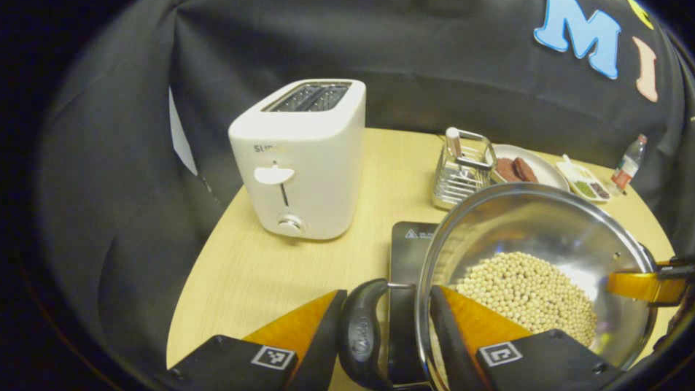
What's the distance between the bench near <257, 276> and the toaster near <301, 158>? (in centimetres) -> 18.0 cm
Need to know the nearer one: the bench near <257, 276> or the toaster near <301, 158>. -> the toaster
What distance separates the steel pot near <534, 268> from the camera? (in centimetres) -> 17.8 cm
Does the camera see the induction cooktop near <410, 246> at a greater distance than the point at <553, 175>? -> no
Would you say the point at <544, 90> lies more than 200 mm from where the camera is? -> yes
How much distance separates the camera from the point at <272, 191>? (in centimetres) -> 24.2 cm
